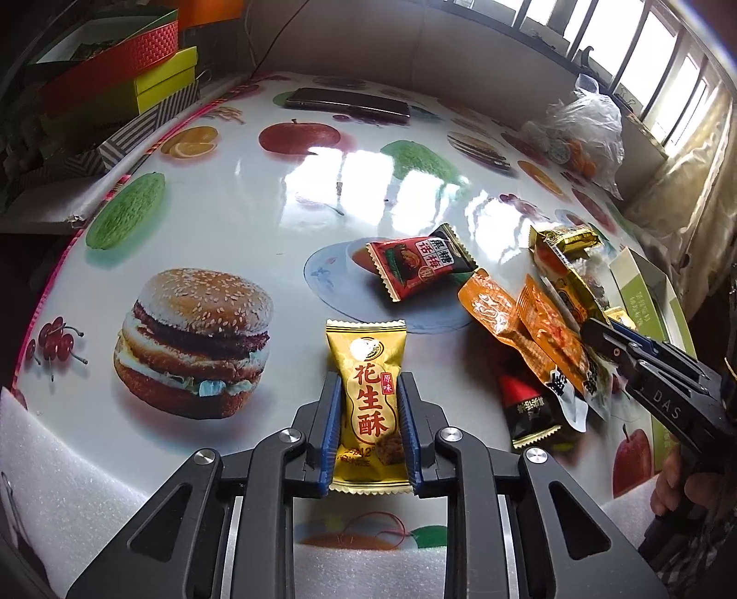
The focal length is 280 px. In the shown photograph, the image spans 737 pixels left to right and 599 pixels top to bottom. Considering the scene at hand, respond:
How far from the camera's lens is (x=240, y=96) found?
29.5cm

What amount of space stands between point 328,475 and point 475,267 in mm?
154

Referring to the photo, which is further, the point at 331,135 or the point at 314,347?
the point at 331,135

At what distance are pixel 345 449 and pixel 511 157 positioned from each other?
16.55 inches

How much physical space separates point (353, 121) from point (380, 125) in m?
0.032

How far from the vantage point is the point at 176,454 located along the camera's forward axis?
9.8 centimetres

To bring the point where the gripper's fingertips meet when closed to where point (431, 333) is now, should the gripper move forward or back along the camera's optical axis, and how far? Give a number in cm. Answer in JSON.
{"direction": "forward", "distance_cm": 2.5}

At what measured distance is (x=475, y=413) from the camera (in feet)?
0.447

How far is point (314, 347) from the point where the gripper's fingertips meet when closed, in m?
0.031

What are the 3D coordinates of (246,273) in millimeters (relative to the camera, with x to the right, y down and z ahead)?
(-69, -21, 152)

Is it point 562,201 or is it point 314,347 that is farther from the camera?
point 562,201

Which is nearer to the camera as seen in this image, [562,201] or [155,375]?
[155,375]

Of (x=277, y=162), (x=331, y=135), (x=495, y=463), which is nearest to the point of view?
(x=495, y=463)

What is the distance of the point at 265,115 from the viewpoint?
0.861 ft

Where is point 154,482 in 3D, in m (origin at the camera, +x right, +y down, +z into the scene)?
(-0.101, 0.082, 0.087)

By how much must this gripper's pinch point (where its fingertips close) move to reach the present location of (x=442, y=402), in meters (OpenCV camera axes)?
(0.039, 0.013, 0.006)

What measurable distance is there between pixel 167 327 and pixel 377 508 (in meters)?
0.139

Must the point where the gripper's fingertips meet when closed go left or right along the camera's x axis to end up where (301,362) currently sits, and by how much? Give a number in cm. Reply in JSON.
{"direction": "left", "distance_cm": 3.1}

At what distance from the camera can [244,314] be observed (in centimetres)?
14.0

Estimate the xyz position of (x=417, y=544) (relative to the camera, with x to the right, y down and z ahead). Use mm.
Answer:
(24, 110, 97)

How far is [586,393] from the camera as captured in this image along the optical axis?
0.473 feet

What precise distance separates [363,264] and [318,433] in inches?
4.47

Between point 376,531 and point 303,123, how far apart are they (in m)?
0.354

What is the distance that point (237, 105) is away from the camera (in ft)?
0.900

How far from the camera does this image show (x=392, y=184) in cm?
22.0

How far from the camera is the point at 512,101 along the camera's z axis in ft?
1.370

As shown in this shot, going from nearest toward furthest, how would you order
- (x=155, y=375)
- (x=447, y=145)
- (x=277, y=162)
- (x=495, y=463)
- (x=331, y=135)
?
(x=495, y=463) < (x=155, y=375) < (x=277, y=162) < (x=331, y=135) < (x=447, y=145)
